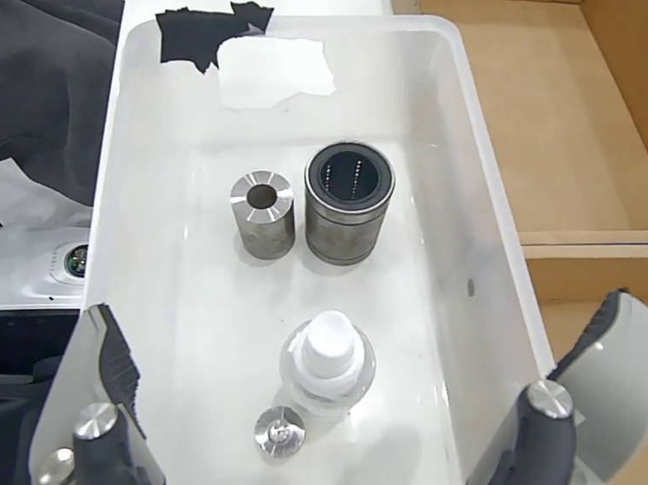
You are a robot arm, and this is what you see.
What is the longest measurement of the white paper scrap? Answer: Approx. 7.3 cm
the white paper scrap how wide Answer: Approx. 4.4 cm
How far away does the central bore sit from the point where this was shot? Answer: Approx. 25.6 cm
